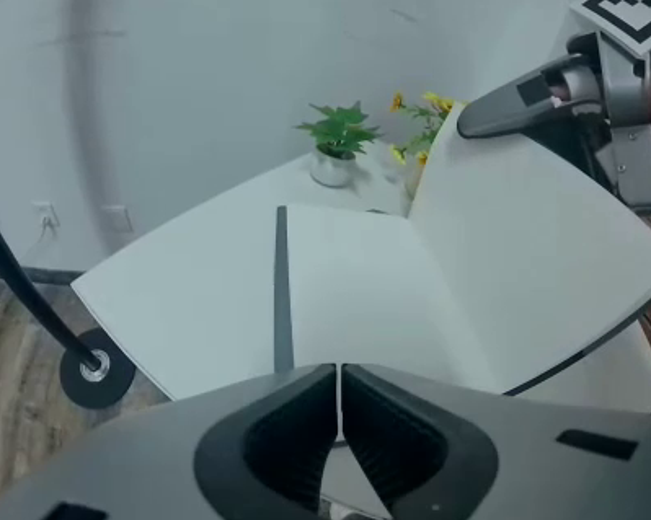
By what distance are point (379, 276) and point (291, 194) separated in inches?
5.60

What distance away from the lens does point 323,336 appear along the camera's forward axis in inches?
6.50

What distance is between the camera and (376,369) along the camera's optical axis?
3.98 inches

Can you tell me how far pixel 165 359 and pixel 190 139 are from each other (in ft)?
2.018

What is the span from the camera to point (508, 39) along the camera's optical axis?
44.9cm

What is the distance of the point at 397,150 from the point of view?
31.8cm

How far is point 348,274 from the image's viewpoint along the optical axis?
0.692 ft

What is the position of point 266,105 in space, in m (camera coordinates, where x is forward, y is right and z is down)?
(0.532, -0.149, -0.377)

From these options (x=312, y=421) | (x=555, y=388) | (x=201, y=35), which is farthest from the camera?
(x=201, y=35)

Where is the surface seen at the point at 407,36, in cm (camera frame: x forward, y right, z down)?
(45.3, 19.5, -55.6)

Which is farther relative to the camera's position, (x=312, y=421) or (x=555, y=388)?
(x=555, y=388)

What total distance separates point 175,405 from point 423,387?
0.287 feet

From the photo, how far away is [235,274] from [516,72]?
0.879 meters

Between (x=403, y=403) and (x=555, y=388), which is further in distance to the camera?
(x=555, y=388)

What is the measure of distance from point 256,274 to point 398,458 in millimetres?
152

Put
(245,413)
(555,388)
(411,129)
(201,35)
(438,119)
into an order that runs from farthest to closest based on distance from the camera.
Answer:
1. (411,129)
2. (201,35)
3. (438,119)
4. (555,388)
5. (245,413)

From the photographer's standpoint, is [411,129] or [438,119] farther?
[411,129]

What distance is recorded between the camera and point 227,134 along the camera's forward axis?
1.850ft

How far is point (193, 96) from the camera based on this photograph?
1.577 feet

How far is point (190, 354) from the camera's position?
0.440ft

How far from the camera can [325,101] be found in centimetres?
55.0

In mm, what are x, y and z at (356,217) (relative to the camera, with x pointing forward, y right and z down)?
(269, 34, -47)

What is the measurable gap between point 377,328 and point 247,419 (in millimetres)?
128
